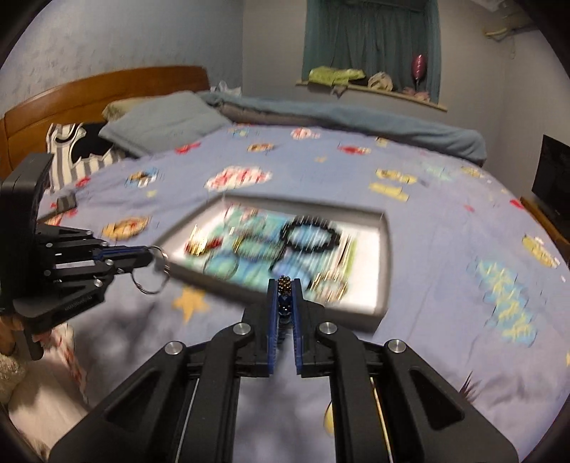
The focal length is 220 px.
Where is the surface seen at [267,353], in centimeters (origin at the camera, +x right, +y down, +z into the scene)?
(-0.5, 4.1, 6.7)

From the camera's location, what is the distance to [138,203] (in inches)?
17.29

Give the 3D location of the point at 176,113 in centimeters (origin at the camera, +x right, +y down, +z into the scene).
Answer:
(-55.5, -63.4, 93.4)

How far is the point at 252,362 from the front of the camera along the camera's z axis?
2.48 inches

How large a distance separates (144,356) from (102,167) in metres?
0.909

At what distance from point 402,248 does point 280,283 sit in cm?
24.6

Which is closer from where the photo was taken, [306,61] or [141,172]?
[141,172]

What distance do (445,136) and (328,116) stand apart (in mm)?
670

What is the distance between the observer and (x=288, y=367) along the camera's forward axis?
17.1 centimetres

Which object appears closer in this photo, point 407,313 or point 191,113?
point 407,313

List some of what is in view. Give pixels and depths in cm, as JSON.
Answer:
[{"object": "gray-blue pillow", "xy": [164, 121], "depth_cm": 84.7}, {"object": "blue-gray blanket", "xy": [356, 121], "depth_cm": 102.8}, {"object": "big bed", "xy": [445, 228], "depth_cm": 32.7}, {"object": "gray tray", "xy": [383, 271], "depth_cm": 23.3}]

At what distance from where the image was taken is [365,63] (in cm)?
193.0

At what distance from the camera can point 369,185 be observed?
1.583 ft

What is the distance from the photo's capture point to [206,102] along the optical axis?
1234 millimetres

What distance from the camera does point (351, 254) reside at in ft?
0.921

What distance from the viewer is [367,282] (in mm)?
236

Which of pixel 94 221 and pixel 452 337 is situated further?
pixel 94 221

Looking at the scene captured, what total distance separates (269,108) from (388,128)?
0.693 m
